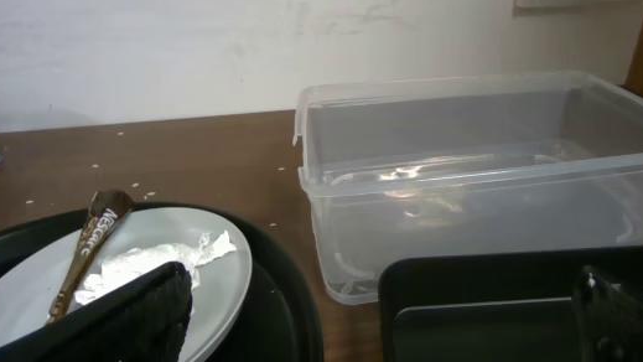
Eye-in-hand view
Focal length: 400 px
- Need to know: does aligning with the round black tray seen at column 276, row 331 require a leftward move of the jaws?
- Yes.
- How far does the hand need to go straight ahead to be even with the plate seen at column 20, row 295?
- Approximately 5.9 inches.
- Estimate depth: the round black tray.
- About 11.0 inches.
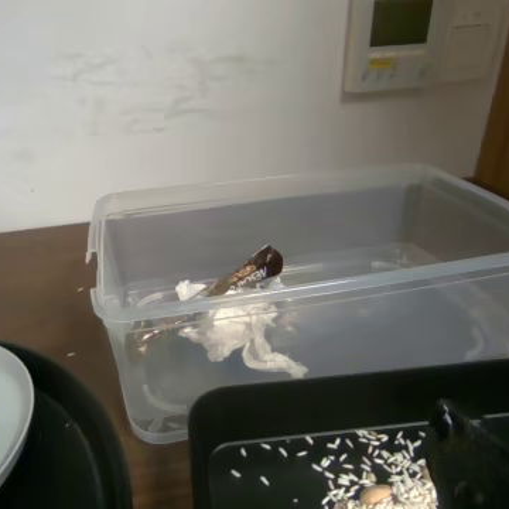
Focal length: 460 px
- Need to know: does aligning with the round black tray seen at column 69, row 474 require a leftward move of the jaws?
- Yes.
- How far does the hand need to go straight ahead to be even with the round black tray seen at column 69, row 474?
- Approximately 5.0 inches.
